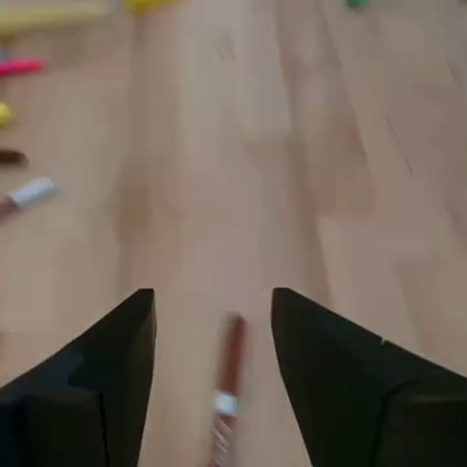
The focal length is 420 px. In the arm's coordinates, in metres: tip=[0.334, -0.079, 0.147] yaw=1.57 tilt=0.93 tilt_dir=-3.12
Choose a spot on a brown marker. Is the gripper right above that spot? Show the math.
Brown marker: at (226, 384)
Spot straight below the gripper: (207, 419)
Gap right in the image: about 0.012 m
Gap up in the image: about 0.019 m
Image right, in the arm's axes = (cos(yaw), sin(yaw)) = (cos(1.57), sin(1.57)) = (0.001, 1.000)
Image up, in the arm's axes = (-sin(yaw), cos(yaw)) = (-1.000, 0.001)
Move = gap right * image right + gap up * image up = 0.012 * (0.001, 1.000) + 0.019 * (-1.000, 0.001) = (-0.019, 0.012) m
New position = tip + move = (0.334, -0.079) + (-0.019, 0.012) = (0.315, -0.067) m
Distance to move = sqrt((-0.019)^2 + 0.012^2) = 0.022 m
Lined up (within 0.02 m)? 0.022 >= 0.02, so no
